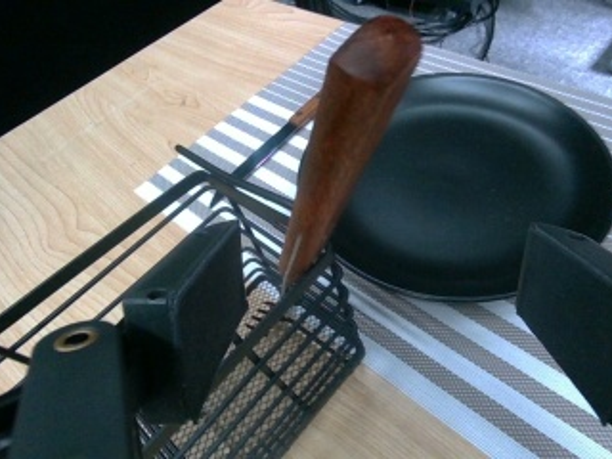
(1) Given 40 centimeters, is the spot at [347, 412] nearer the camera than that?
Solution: yes
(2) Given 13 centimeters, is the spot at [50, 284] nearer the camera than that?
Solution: no
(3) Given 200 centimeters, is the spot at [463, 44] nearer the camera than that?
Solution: yes
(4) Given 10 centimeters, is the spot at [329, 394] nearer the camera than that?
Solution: no
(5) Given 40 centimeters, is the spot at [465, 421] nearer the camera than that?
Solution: yes
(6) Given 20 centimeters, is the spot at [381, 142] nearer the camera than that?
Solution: no
